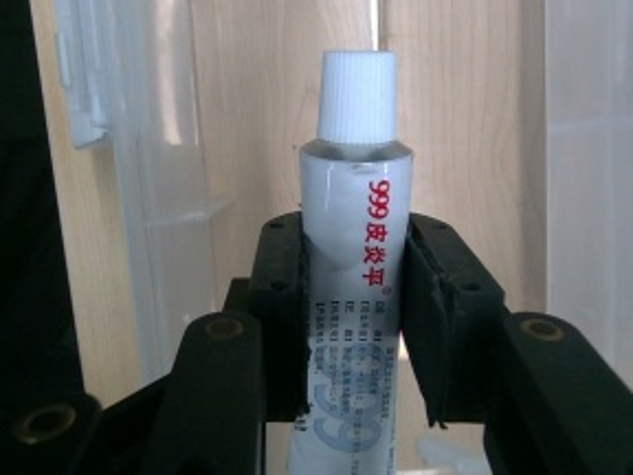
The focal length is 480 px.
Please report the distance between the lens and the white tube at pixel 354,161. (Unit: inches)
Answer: I'd say 3.4 in.
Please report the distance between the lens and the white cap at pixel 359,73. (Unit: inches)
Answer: I'd say 3.5 in.
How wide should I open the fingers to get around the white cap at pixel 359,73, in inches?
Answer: It's about 0.5 in across.
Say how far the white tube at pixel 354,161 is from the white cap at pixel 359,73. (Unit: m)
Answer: About 0.016 m.
